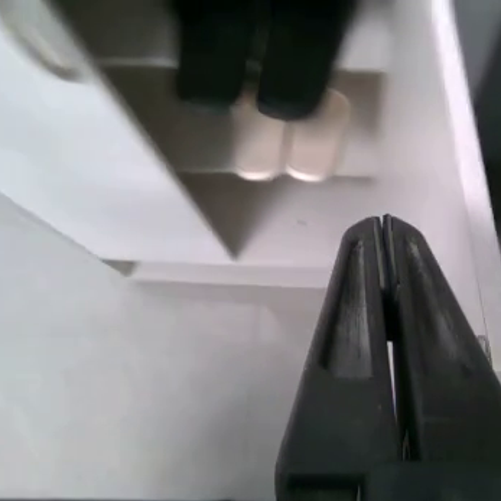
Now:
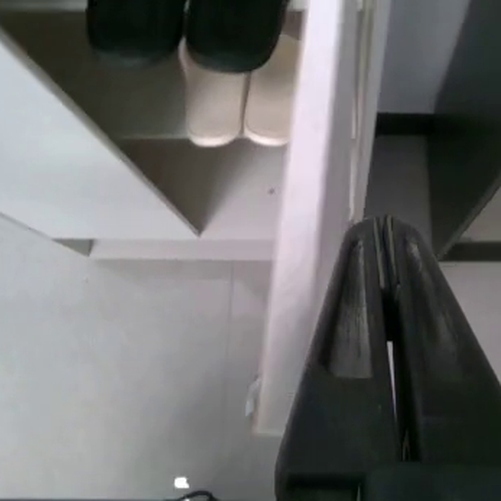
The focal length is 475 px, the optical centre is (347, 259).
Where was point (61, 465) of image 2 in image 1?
[90, 475]
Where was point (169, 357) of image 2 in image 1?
[198, 375]
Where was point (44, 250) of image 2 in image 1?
[89, 269]
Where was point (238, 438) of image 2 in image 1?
[259, 456]
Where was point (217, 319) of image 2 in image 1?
[244, 341]
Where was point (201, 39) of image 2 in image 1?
[265, 92]
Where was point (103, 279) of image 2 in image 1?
[140, 299]
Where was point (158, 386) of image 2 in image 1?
[186, 403]
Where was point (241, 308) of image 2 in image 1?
[268, 331]
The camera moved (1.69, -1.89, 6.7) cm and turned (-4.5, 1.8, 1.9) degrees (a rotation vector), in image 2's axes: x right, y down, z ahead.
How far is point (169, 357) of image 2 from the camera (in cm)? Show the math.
In image 1: (198, 375)
Lens distortion: small
Corrected for the turn = (198, 375) rotated by (4.5, -1.8, -1.9) degrees = (187, 342)
Disparity in x = 187 - 169 = 18 px
Pixels from centre = 187 - 347 = -160 px
Depth = (focal length * move right - pixels from centre * move ahead) / disparity = (475 * 1.69 - (-160) * 6.7) / 18 = (802.75 - (-1072)) / 18 = 1874.75 / 18 = 104.2 cm
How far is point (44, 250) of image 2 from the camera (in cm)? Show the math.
In image 1: (89, 269)
Lens distortion: small
Corrected for the turn = (89, 269) rotated by (4.5, -1.8, -1.9) degrees = (69, 240)
Disparity in x = 69 - 44 = 25 px
Pixels from centre = 69 - 347 = -278 px
Depth = (focal length * move right - pixels from centre * move ahead) / disparity = (475 * 1.69 - (-278) * 6.7) / 25 = (802.75 - (-1862.6)) / 25 = 2665.35 / 25 = 106.6 cm
